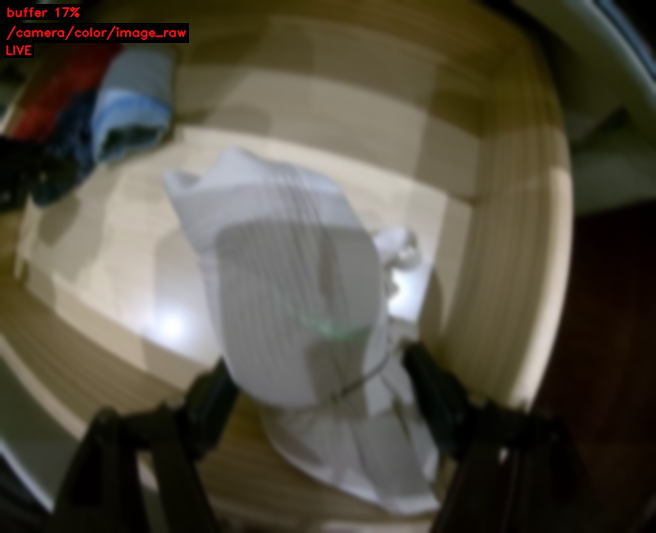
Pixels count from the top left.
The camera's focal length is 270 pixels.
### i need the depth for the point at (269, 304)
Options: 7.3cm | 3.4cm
7.3cm

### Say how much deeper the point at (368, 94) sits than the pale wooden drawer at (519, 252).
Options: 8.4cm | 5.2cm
5.2cm

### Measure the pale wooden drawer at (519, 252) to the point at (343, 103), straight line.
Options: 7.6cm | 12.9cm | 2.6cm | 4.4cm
12.9cm

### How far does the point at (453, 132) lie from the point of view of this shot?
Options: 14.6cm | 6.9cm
14.6cm

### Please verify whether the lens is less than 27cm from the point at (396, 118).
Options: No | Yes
Yes

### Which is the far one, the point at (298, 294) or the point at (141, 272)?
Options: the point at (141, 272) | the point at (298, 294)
the point at (141, 272)

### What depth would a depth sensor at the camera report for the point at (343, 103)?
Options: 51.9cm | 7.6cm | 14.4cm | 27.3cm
14.4cm

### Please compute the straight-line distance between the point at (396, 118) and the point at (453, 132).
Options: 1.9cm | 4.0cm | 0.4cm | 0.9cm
4.0cm

